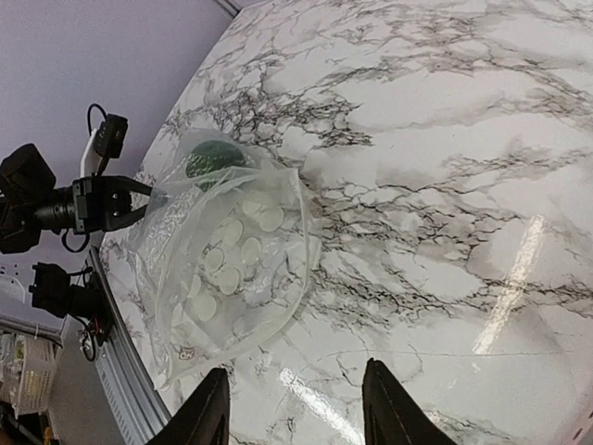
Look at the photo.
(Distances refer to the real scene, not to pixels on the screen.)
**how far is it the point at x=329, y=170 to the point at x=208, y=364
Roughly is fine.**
The straight-line distance between the point at x=329, y=170 and the point at x=208, y=364 is 243 mm.

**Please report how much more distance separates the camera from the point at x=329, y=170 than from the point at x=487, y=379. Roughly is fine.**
Taking the point at x=487, y=379 as the reference, the point at x=329, y=170 is farther away by 150 mm.

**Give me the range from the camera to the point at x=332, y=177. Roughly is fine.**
The range from the camera to the point at x=332, y=177 is 306 mm.

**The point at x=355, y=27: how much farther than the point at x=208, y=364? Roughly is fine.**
From the viewpoint, the point at x=355, y=27 is farther than the point at x=208, y=364 by approximately 56 mm.

